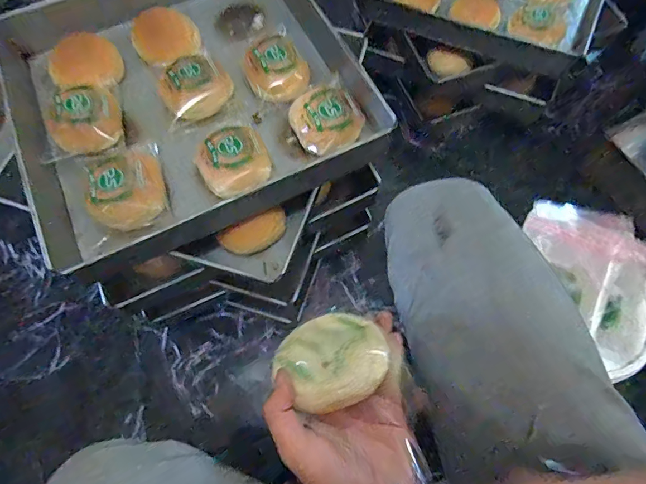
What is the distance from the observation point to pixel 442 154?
92.9 centimetres

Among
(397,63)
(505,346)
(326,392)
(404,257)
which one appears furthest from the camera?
(397,63)

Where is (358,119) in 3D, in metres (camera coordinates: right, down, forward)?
(0.046, -0.156, 0.507)

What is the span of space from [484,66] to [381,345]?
0.677 m

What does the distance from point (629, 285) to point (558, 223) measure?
0.431 feet

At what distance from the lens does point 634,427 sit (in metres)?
0.358

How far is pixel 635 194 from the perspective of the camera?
29.80 inches

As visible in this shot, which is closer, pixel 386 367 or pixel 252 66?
pixel 386 367

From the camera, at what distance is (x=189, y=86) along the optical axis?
0.530m

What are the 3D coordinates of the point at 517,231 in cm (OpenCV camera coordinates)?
(20.5, -1.1, 42.3)

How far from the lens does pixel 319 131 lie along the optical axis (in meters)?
0.497

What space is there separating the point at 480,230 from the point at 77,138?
48.9 cm

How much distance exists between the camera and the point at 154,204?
473mm

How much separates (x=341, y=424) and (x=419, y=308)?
0.154 meters

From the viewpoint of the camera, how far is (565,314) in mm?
395

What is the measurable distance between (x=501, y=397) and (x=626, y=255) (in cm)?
39.3

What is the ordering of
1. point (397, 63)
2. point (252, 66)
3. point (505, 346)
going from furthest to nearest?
point (397, 63) → point (252, 66) → point (505, 346)

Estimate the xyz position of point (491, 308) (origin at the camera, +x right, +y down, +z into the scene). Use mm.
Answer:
(169, 67, 401)

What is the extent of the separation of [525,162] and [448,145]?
0.168 meters

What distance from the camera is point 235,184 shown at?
48.0 centimetres

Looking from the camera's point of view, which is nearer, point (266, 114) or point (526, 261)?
point (526, 261)

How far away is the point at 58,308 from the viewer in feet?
2.544

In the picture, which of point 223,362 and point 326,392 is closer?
point 326,392
